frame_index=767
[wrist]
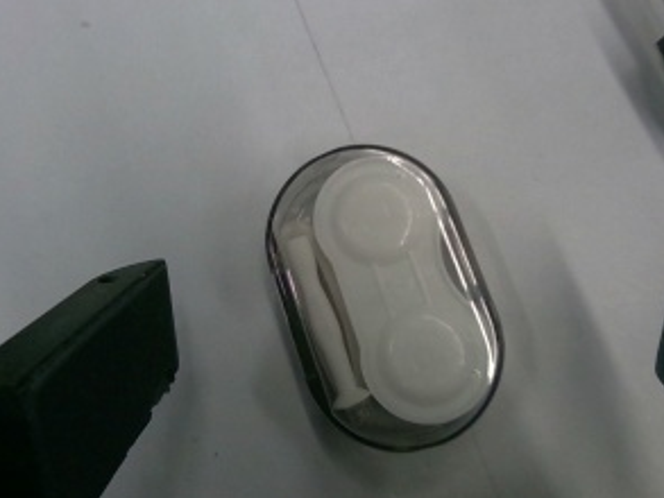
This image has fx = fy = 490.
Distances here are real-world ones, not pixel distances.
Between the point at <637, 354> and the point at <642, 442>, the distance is 20 millimeters.
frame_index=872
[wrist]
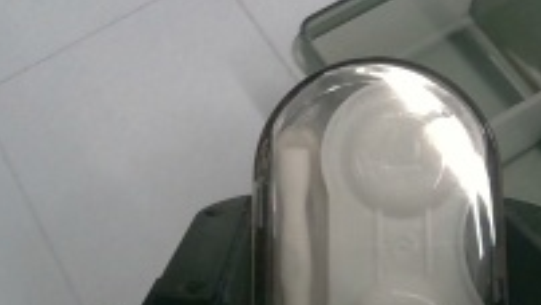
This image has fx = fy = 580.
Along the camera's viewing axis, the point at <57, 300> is 172 millimeters out.
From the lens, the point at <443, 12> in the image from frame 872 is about 181 millimeters away.
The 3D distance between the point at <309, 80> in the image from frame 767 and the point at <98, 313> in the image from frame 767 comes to 82 millimeters.
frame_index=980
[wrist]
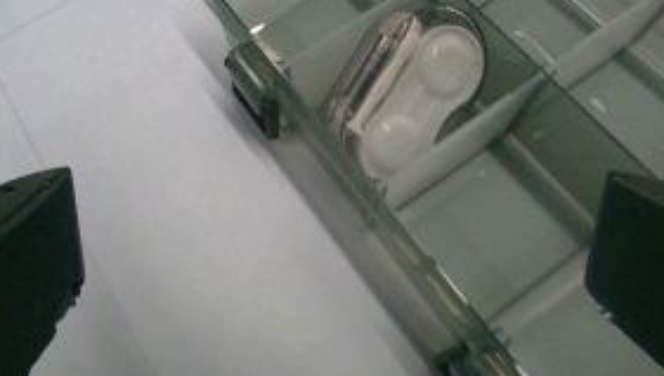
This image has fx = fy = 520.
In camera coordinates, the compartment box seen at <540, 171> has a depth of 190 millimeters.
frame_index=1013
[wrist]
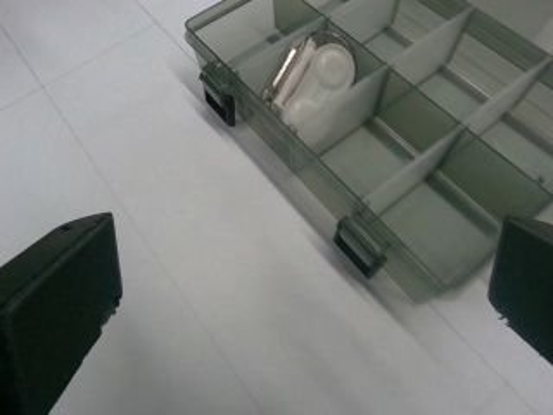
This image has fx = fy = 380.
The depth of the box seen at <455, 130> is 173 millimeters.
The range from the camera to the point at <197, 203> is 210 millimeters.
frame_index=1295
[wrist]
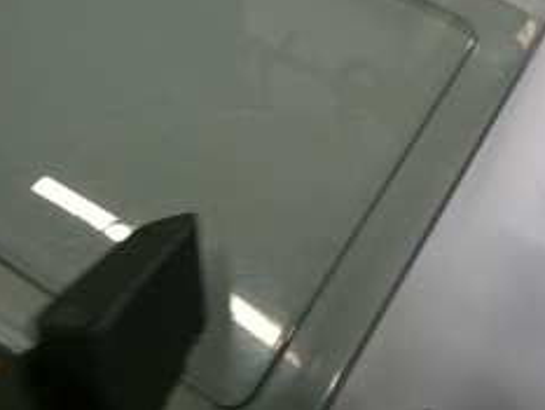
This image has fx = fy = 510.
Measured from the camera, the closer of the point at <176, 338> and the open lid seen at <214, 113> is the point at <176, 338>.
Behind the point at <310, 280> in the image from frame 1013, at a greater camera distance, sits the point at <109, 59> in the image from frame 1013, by 70 millimeters.
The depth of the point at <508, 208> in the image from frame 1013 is 181 millimeters.
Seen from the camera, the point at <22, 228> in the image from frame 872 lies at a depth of 183 millimeters.
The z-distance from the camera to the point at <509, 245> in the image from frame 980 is 183 millimeters.
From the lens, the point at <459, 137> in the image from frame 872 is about 79 millimeters away.
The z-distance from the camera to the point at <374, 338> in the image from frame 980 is 173 millimeters.
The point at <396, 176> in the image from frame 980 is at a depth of 146 millimeters.
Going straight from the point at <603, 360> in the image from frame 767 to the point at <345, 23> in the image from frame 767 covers 106 millimeters.
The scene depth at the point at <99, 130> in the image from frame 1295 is 143 millimeters.
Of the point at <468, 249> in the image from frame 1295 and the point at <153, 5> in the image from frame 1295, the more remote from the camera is the point at <153, 5> in the image from frame 1295.
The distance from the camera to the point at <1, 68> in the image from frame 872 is 208 millimeters.
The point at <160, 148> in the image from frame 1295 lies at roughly 138 millimeters from the camera.
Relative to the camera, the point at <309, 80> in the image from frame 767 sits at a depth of 128 millimeters.
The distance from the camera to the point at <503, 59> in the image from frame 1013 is 211 millimeters.
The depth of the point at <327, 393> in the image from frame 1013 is 169 millimeters.
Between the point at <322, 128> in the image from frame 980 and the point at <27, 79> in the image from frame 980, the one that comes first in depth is the point at <322, 128> in the image from frame 980.
